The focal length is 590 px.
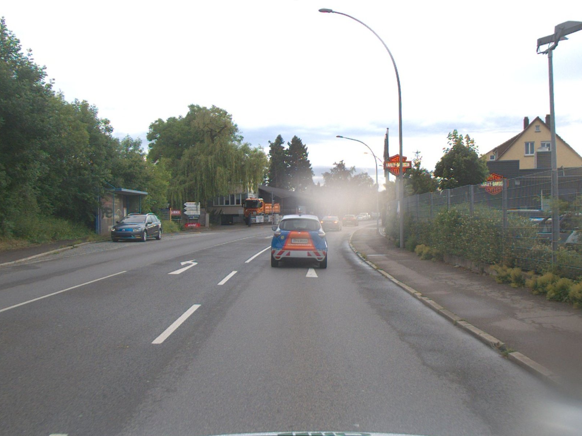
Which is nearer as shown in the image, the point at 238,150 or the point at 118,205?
the point at 118,205

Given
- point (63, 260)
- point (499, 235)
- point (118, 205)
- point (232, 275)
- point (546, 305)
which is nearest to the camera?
point (546, 305)

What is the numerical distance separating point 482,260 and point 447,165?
43.3ft

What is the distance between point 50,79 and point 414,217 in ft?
55.3

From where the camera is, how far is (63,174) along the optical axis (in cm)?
3377

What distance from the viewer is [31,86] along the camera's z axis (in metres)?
24.7

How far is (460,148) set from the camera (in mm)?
26819

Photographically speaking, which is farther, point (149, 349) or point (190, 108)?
point (190, 108)

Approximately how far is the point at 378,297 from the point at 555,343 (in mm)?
4693

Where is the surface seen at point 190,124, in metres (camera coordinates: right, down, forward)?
(-12.96, -11.50, 75.25)

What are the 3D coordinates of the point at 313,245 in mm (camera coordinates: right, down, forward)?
(637, 755, 16790)

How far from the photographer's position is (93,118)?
3823 centimetres

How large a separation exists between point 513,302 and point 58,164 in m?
28.8

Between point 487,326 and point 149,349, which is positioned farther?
point 487,326

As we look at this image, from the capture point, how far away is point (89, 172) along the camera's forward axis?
35.7 meters

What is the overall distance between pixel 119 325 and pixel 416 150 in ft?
230

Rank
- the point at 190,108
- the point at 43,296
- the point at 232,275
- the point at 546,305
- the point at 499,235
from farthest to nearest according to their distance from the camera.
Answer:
the point at 190,108, the point at 232,275, the point at 499,235, the point at 43,296, the point at 546,305

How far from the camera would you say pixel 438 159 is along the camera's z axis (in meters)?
27.9

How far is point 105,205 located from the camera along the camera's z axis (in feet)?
121

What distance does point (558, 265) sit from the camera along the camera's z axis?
34.2 feet

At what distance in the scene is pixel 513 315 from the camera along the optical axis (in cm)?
857

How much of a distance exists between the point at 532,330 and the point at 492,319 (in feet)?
2.65

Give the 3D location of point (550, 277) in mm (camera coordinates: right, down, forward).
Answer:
(4531, 979, 10223)
